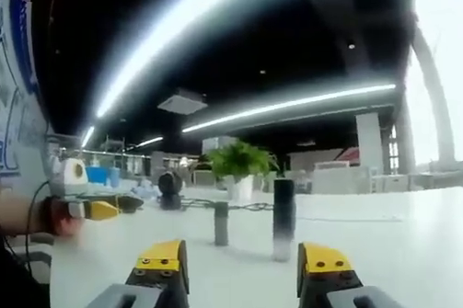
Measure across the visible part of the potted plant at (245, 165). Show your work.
True size ≈ 26.8 cm
Edge pixels: (225, 179), (268, 152)
Size in pixels = √((268 - 225)² + (179 - 152)²) = 51 px
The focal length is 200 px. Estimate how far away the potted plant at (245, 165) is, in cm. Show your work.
Distance = focal length · true size / size in pixels = 200 · 26.8 / 51 = 105.1 cm
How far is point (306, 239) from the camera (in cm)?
34.1
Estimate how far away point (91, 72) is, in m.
2.456
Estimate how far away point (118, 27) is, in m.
1.734
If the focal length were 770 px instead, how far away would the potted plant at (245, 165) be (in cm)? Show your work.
Distance = focal length · true size / size in pixels = 770 · 26.8 / 51 = 404.6 cm
